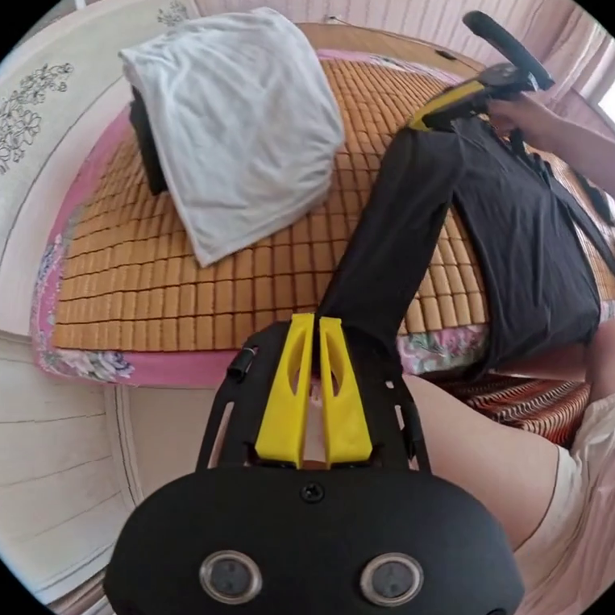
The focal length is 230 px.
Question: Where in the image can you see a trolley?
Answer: No trolley visible

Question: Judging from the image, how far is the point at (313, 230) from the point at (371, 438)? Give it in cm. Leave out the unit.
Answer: 28.9

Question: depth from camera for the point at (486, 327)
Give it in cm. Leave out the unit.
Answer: 27.9

